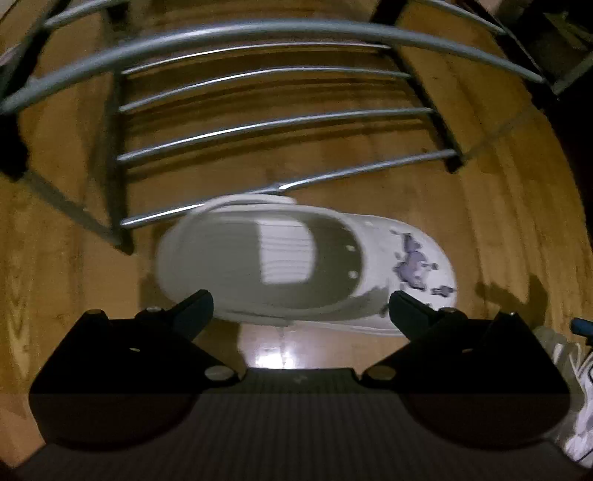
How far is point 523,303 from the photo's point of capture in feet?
1.04

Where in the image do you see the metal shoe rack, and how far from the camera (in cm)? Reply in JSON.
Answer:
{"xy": [274, 122], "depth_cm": 28.0}

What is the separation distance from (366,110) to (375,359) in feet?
0.94

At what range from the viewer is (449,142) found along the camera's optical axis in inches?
13.45

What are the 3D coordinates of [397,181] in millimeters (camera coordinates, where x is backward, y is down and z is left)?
(-318, -62, -118)

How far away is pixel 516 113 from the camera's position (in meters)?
0.48

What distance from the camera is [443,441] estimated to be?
0.123 feet

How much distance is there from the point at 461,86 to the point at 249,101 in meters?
0.44

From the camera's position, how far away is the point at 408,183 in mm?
321

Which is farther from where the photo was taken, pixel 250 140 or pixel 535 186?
pixel 535 186

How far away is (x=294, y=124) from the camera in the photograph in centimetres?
30.5

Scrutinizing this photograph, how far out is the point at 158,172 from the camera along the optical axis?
25.7 cm

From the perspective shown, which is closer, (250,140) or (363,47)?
(250,140)

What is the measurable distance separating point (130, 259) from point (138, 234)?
0.03 m

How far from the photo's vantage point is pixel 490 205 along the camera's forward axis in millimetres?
352

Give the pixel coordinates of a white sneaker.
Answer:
(577, 388)

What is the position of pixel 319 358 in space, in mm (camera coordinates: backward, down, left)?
(-241, 118, -19)

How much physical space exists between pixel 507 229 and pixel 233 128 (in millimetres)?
418
